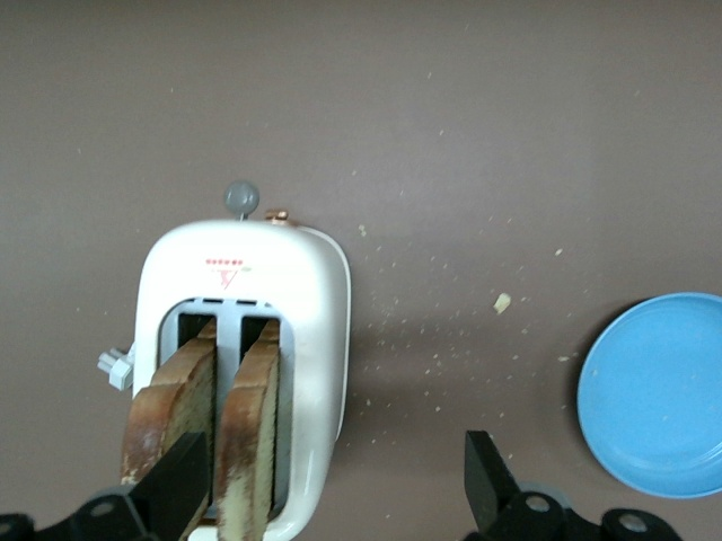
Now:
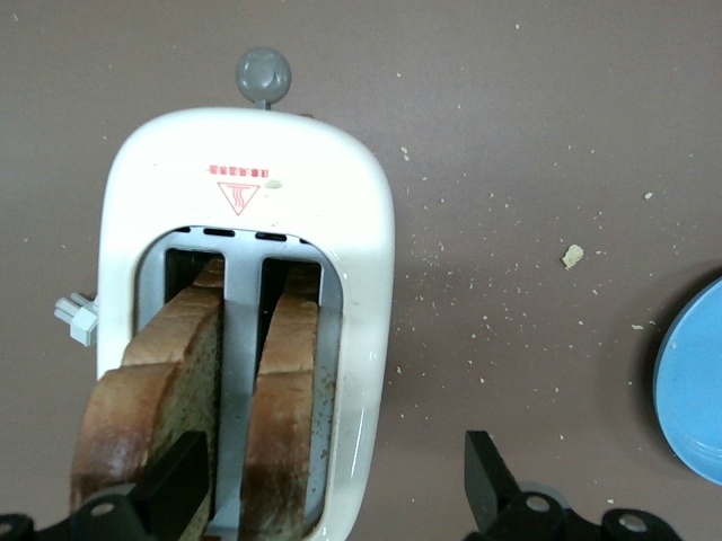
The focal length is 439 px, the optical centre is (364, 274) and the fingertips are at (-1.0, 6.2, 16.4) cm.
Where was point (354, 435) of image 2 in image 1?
[308, 438]
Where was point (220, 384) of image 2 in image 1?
[215, 405]
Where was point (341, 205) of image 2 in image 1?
[290, 280]
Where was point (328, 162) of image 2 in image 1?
[281, 253]
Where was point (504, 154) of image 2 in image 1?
[440, 227]
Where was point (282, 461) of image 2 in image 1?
[240, 435]
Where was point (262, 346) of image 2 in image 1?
[237, 372]
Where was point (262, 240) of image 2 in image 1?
[240, 305]
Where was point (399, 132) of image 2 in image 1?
[357, 214]
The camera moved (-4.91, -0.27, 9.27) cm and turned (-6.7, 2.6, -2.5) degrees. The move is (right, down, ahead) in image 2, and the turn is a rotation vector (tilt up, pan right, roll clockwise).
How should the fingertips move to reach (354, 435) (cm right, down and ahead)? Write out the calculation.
Same point in image 1: (308, 438)
Lens distortion: small
Without the rotation = (308, 438) rotated by (6.7, -2.6, 2.5) degrees = (284, 380)
Parallax in x = 284 - 354 = -70 px
Pixels from centre = 284 - 364 = -80 px
Depth = (focal length · move right - pixels from centre · move ahead) / parallax = (439 · (-4.91) - (-80) · 9.27) / (-70) = (-2155.49 - (-741.6)) / (-70) = -1413.89 / (-70) = 20.2 cm
Right of the camera = (x - centre x) · depth / focal length = (354 - 364) · 20.2 / 439 = -0.5 cm
Down from the camera = (y - centre y) · depth / focal length = (435 - 274) · 20.2 / 439 = 7.4 cm
From the fingertips = (right, down, depth) - fingertips = (-0.5, 7.4, 20.2) - (-1.0, 6.2, 16.4) = (0.5, 1.2, 3.8) cm
Would closing now pinch that exact spot? no
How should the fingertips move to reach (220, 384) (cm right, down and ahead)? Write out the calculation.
Same point in image 1: (215, 405)
Lens distortion: small
Without the rotation = (215, 405) rotated by (6.7, -2.6, 2.5) degrees = (192, 346)
Parallax in y = 346 - 384 = -38 px
Pixels from centre = 346 - 274 = 72 px
Depth = (focal length · move down - pixels from centre · move ahead) / parallax = (439 · (-0.27) - 72 · 9.27) / (-38) = (-118.53 - 667.44) / (-38) = -785.97 / (-38) = 20.7 cm
Right of the camera = (x - centre x) · depth / focal length = (220 - 364) · 20.7 / 439 = -6.8 cm
Down from the camera = (y - centre y) · depth / focal length = (384 - 274) · 20.7 / 439 = 5.2 cm
From the fingertips = (right, down, depth) - fingertips = (-6.8, 5.2, 20.7) - (-1.0, 6.2, 16.4) = (-5.8, -1.0, 4.3) cm
Would closing now pinch that exact spot? no
